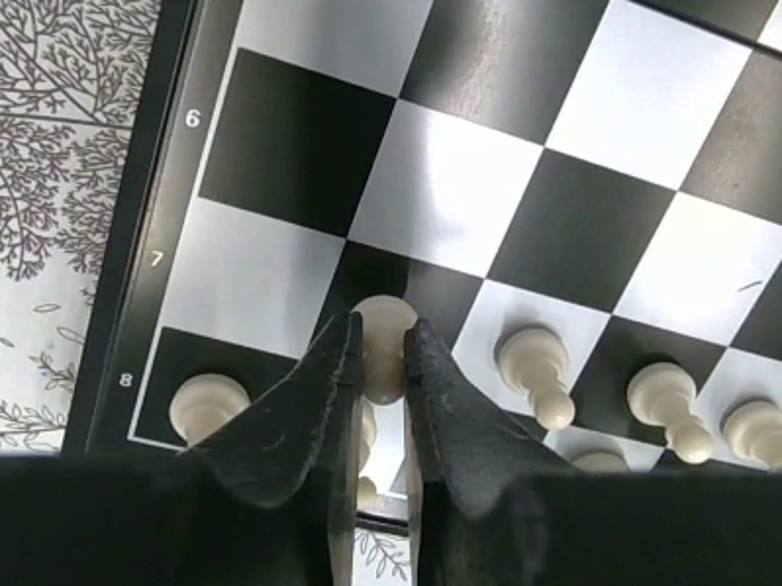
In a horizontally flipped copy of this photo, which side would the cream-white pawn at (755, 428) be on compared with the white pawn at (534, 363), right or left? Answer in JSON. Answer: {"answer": "left"}
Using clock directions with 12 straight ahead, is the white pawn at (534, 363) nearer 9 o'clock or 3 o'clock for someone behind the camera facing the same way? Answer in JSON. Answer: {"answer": "3 o'clock"}
